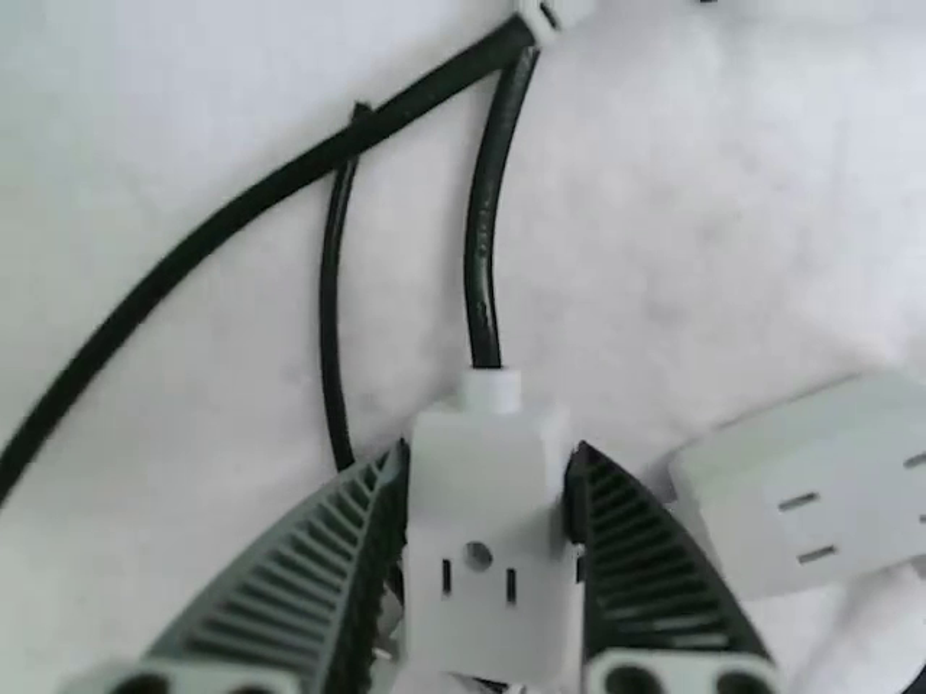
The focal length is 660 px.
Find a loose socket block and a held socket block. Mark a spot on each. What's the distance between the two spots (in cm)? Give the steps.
Loose socket block: at (810, 485), depth: about 12.6 cm
Held socket block: at (485, 580), depth: about 12.3 cm
Offset across the image: about 6.4 cm
Depth offset = 12.6 - 12.3 = 0.3 cm
Straight-line distance = sqrt(offset across the image^2 + depth offset^2) = sqrt(6.4^2 + 0.3^2) = 6.4 cm
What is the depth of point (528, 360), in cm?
14.5
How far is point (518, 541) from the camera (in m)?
0.120
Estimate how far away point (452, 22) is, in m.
0.128
